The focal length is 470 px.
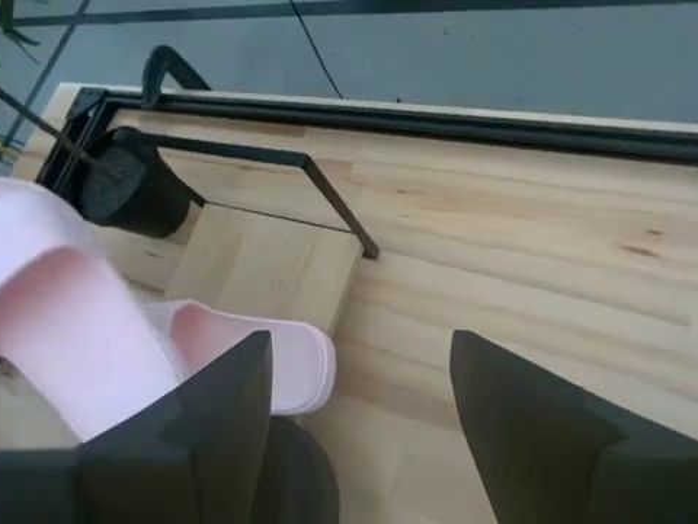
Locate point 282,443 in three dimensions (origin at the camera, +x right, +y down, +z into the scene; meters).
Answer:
(-0.052, 0.143, 0.368)

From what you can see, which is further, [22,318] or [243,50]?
[243,50]

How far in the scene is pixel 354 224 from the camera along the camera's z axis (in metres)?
0.432

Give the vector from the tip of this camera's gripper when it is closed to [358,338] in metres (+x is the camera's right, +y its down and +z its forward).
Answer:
(0.004, 0.055, 0.351)

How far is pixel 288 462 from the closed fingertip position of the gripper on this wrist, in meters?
0.288

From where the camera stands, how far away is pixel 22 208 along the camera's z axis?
11.47 inches

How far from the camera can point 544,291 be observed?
422 mm

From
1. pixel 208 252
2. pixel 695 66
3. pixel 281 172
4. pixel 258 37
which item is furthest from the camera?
pixel 258 37

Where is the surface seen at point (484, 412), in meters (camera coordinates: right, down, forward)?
(0.025, 0.028, 0.090)

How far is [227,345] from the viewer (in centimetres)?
41.6

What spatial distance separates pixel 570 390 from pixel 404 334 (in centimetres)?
37.4

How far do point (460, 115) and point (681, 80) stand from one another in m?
1.181

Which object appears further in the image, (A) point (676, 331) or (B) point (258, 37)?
(B) point (258, 37)

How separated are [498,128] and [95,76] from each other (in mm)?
2459

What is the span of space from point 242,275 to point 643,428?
1.429 feet

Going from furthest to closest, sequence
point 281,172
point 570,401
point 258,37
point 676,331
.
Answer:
point 258,37 → point 281,172 → point 676,331 → point 570,401

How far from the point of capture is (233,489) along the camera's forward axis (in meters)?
0.072

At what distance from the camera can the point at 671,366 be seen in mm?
375

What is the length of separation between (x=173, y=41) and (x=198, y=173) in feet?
6.317

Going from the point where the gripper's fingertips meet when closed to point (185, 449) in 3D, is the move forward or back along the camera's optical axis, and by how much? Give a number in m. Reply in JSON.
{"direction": "back", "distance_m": 0.054}

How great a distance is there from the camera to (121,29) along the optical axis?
2368 millimetres

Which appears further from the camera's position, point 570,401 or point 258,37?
point 258,37

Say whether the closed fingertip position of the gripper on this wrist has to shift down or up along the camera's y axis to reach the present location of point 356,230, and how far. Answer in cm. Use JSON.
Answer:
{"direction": "up", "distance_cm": 4.8}

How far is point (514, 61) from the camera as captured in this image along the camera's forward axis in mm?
1505

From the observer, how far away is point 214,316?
42.8 centimetres

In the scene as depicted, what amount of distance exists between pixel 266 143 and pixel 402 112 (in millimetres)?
176

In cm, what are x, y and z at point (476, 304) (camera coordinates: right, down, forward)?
(11.5, 3.9, 43.6)
